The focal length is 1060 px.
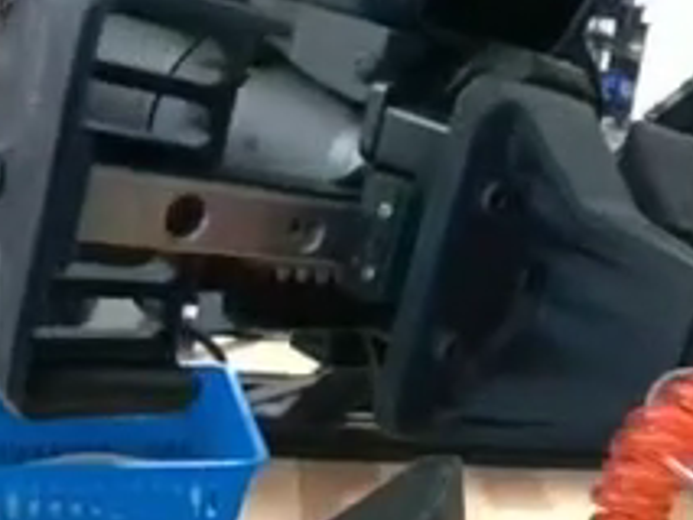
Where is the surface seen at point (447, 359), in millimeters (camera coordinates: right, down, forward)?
(16, 16, 170)

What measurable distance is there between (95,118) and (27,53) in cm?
1.4

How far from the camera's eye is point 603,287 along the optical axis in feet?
0.536

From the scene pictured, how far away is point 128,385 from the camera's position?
0.155 m

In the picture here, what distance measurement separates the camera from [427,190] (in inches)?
6.62

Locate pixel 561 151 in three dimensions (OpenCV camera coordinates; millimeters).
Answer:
(34, -17, 164)

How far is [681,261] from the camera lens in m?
0.154

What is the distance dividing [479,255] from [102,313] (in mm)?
56

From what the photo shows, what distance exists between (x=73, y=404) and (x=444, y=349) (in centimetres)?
5.5

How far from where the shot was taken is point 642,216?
0.551 ft

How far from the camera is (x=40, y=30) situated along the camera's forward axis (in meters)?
0.132

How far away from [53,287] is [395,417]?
2.05 inches

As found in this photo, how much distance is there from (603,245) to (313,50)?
0.220 ft

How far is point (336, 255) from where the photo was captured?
0.167 meters

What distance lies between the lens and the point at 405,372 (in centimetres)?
16.5

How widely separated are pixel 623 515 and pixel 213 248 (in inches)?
2.62

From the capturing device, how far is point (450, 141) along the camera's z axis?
0.529 feet

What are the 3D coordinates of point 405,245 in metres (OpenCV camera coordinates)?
(0.010, -0.002, 0.170)
